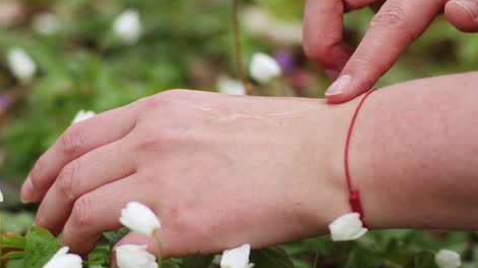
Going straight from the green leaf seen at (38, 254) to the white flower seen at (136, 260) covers 52 millimeters.
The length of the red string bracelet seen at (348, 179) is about 53 millimeters.
